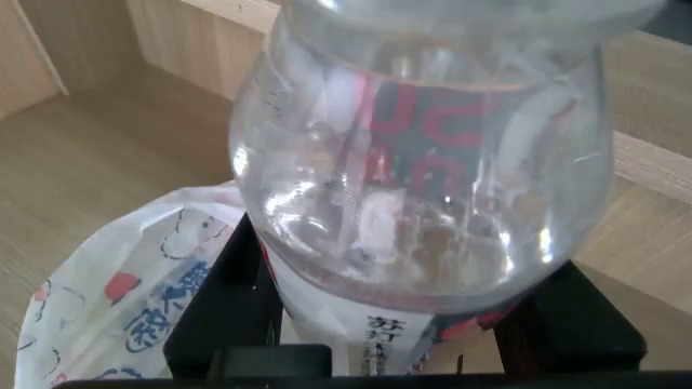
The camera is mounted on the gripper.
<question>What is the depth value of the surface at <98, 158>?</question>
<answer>18.7 in.</answer>
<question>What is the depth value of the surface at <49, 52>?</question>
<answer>19.5 in.</answer>
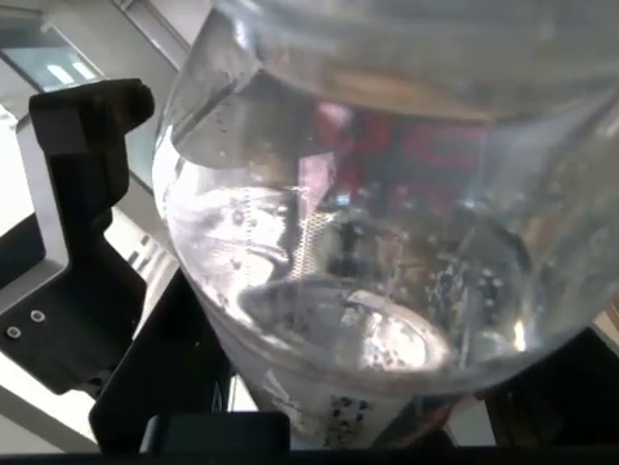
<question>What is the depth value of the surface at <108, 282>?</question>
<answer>9.0 in.</answer>
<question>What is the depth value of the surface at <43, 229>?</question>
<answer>7.8 in.</answer>
